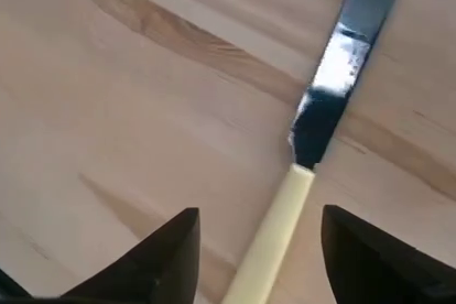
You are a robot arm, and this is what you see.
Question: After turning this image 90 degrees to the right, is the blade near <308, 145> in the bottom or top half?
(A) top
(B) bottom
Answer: B

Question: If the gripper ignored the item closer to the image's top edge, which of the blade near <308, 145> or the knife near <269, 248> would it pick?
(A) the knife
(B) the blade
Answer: A

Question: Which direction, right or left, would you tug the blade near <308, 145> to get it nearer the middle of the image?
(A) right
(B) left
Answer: B

